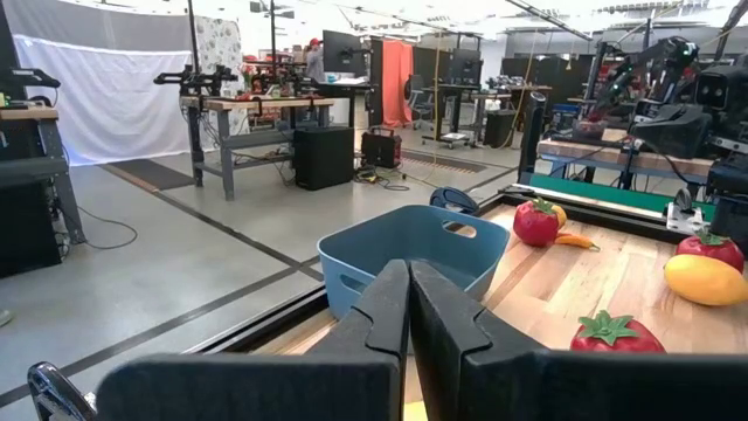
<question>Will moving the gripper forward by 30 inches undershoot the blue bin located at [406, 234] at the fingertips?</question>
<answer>no</answer>
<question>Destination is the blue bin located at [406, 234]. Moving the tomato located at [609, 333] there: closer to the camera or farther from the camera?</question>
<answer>farther</answer>
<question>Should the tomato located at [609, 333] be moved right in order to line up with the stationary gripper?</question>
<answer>no</answer>
